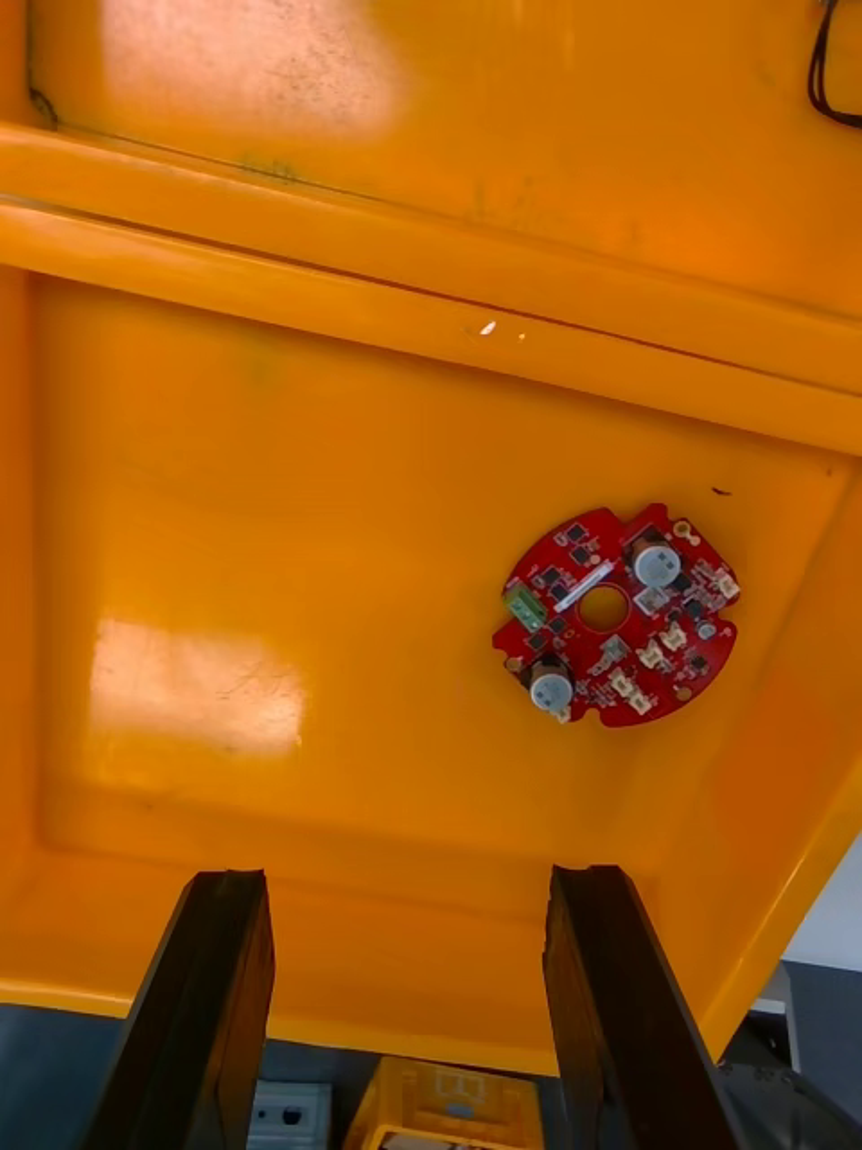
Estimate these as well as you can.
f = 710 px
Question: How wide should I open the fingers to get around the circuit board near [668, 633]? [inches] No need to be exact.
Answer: 3 inches or so.

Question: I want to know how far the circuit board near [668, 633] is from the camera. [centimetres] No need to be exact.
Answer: Maybe 27 centimetres.

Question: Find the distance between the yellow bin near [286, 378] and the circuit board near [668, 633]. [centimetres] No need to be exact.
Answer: My estimate is 17 centimetres.

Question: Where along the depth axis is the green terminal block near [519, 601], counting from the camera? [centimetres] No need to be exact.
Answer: It's 26 centimetres away.

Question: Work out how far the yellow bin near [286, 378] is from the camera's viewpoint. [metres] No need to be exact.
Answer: Roughly 0.25 metres.

